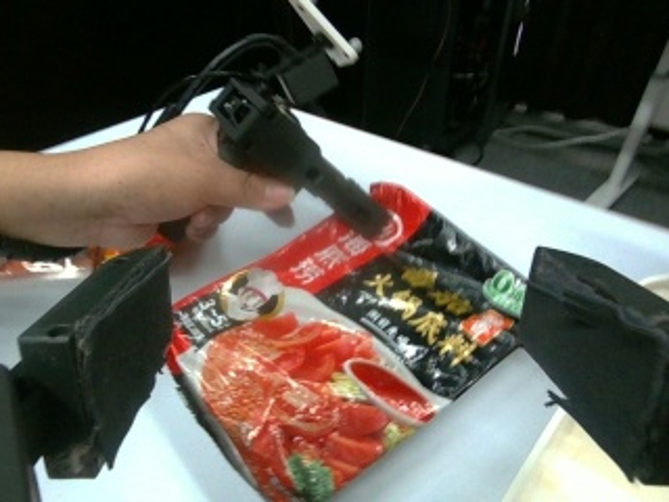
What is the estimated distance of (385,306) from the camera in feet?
0.939

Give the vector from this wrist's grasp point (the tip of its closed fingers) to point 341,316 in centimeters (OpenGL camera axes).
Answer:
(0.4, -3.4, -16.7)

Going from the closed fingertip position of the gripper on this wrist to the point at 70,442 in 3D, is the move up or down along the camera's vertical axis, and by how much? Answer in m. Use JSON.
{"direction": "down", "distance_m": 0.023}

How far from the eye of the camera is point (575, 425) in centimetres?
22.7

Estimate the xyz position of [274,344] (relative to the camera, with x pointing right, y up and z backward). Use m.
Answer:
(-0.034, -0.053, -0.257)

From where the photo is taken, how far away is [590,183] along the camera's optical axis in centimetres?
168.2

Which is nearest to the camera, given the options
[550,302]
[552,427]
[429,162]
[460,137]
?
[550,302]

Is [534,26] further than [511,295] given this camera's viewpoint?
Yes

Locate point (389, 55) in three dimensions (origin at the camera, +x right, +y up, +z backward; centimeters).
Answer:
(17.9, 64.1, -150.3)

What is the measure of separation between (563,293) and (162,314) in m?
0.076

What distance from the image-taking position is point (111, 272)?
3.16 inches

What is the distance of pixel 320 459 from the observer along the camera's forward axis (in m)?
0.214

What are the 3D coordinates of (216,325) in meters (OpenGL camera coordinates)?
(-0.071, -0.044, -0.267)

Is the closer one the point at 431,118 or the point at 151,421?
the point at 151,421

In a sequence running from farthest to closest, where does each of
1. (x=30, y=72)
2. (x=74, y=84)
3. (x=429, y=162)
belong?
(x=74, y=84) → (x=30, y=72) → (x=429, y=162)

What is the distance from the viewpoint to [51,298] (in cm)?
33.1

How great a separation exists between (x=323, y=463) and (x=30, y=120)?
1.162 m

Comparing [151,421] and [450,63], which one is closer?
[151,421]

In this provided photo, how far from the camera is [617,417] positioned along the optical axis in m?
0.073

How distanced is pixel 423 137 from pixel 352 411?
1.599m

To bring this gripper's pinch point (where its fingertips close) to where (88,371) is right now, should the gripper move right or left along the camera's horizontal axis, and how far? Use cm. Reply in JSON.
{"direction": "left", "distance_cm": 3.6}

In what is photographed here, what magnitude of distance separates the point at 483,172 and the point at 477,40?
160.7 cm

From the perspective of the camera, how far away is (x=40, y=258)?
9.84 inches

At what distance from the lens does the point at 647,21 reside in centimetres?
173.9

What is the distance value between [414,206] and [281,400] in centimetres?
15.9

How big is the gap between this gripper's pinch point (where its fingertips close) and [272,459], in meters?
0.138

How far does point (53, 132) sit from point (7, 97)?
0.432 feet
